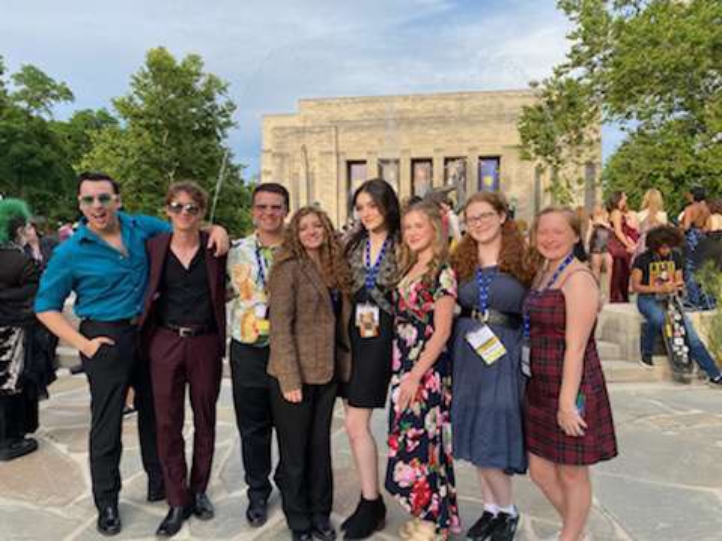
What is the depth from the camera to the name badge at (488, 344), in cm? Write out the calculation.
Edge pixels: (474, 329), (498, 359)
Physical size across the view ≈ 20.6 cm
Size in pixels = √((498 - 474)² + (359 - 329)²) = 38 px
Focal length ≈ 550 px
Distance = focal length × physical size / size in pixels = 550 × 20.6 / 38 = 298.2 cm
